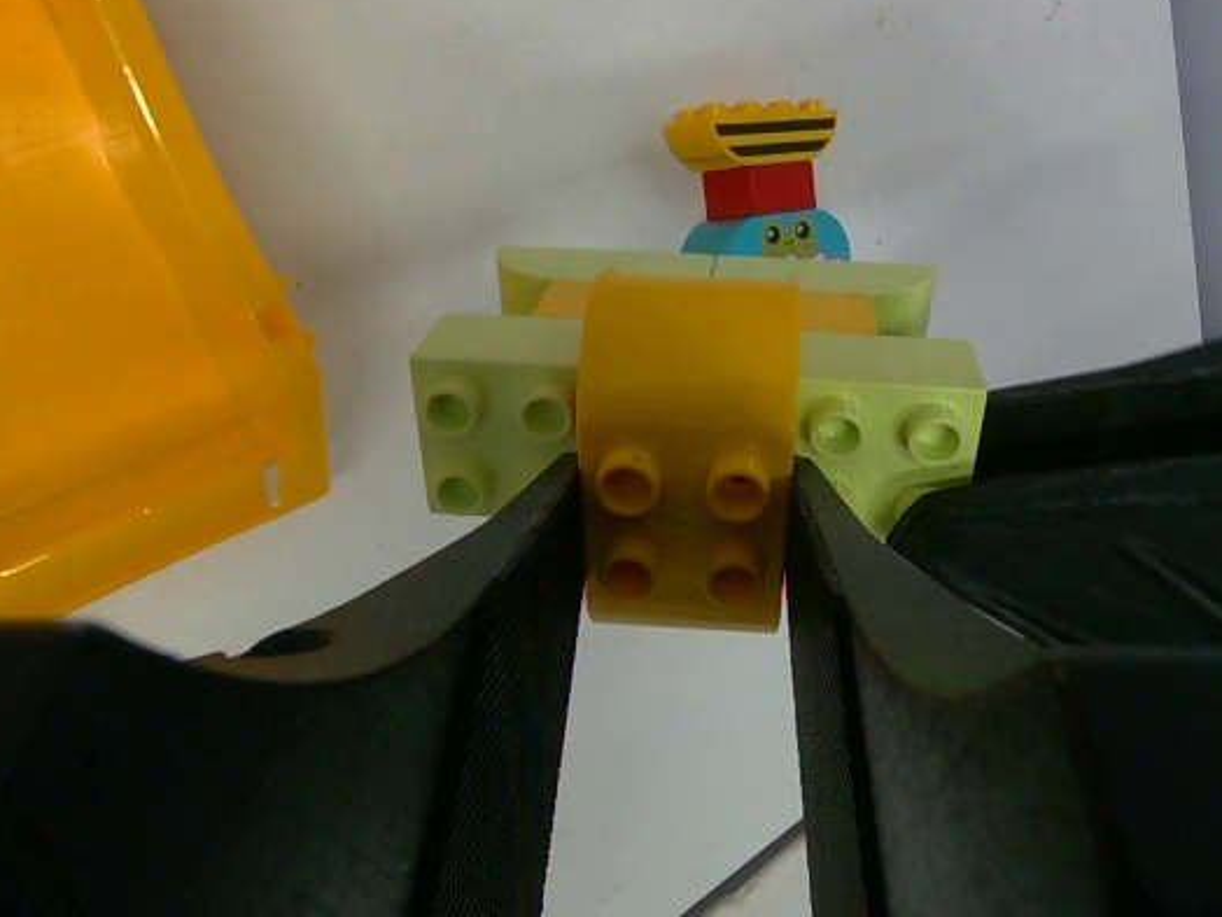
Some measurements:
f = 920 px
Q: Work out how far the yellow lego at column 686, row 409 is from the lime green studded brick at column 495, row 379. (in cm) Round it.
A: Around 3 cm
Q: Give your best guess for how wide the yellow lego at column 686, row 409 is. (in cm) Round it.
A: Around 3 cm
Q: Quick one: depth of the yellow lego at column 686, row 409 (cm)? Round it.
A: Around 13 cm
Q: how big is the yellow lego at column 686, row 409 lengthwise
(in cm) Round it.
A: Around 6 cm
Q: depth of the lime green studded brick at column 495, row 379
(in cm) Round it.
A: Around 15 cm
